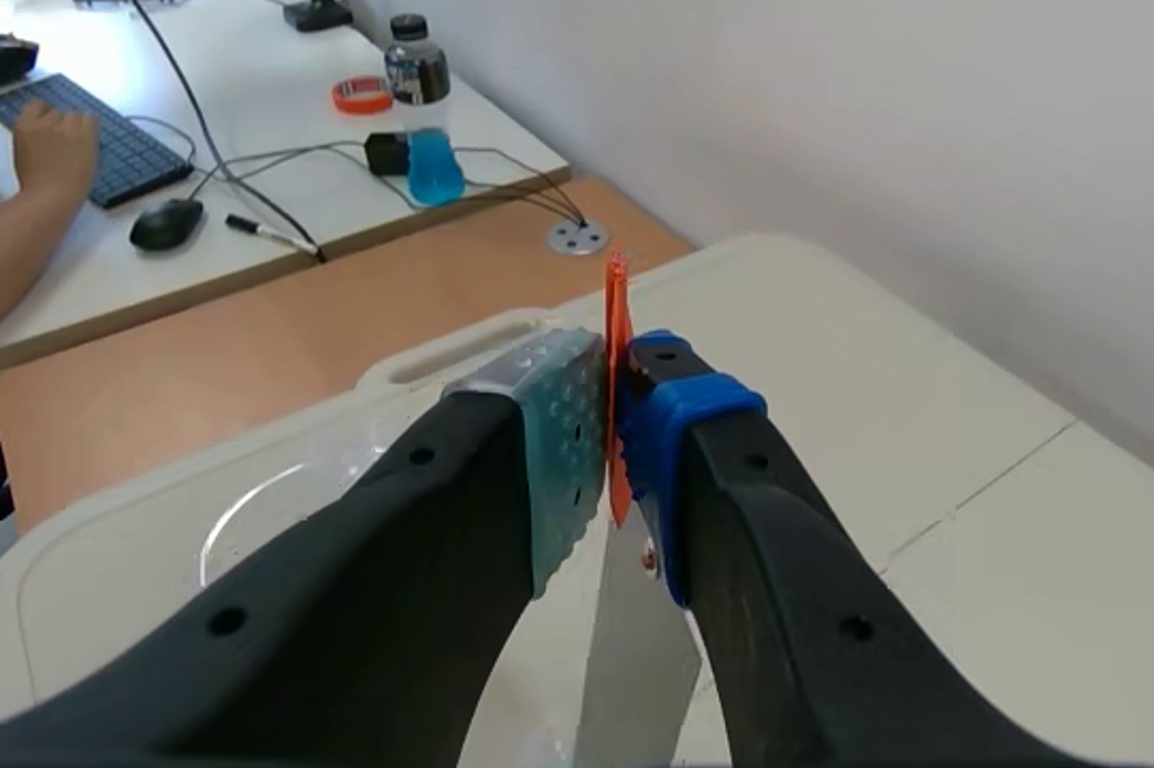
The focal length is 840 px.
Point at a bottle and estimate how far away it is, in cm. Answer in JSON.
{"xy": [414, 60], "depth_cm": 93.1}
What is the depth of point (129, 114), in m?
1.197
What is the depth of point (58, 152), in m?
0.970
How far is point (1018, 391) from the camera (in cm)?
52.6
